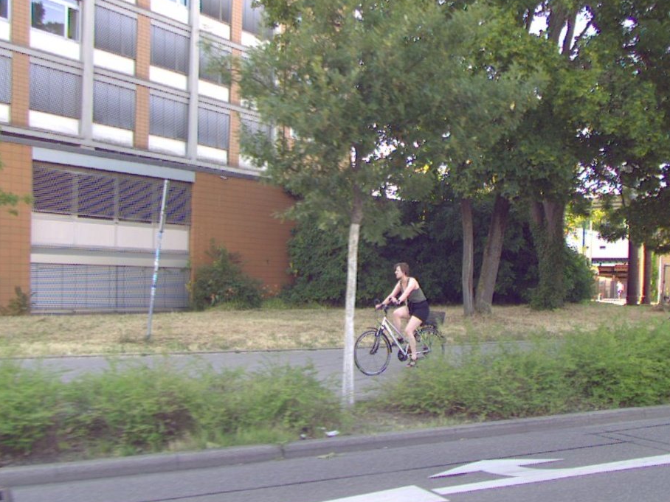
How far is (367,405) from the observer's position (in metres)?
8.74

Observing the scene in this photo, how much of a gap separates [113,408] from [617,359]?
641 cm

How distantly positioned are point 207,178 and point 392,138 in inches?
740

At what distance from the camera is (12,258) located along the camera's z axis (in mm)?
20603

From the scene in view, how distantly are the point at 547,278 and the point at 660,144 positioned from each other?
8.85 m

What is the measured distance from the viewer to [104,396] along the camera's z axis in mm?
6631

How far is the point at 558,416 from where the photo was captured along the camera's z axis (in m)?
8.40

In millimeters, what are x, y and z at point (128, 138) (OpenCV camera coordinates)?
(-10803, -5639, 38651)

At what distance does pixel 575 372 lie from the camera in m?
10.2

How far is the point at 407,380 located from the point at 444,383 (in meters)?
0.49

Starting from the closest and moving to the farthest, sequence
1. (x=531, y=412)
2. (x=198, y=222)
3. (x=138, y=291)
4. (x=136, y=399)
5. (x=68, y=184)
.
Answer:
(x=136, y=399)
(x=531, y=412)
(x=68, y=184)
(x=138, y=291)
(x=198, y=222)

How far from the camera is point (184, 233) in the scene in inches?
1001

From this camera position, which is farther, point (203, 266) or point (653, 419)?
point (203, 266)

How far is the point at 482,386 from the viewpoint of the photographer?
8.62m

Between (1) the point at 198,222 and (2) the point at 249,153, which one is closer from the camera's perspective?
(2) the point at 249,153

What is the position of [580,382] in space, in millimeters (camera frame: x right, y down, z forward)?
(3159, 1629, 9386)

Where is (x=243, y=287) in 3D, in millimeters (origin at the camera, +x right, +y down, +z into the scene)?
(-3090, 1211, 24715)

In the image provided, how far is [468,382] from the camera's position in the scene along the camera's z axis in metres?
8.36

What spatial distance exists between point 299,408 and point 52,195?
1672cm

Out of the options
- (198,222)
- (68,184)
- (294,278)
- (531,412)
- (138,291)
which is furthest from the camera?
(294,278)

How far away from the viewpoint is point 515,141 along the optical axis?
18953 millimetres

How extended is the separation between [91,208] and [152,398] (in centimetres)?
1752

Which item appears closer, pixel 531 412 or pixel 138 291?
pixel 531 412
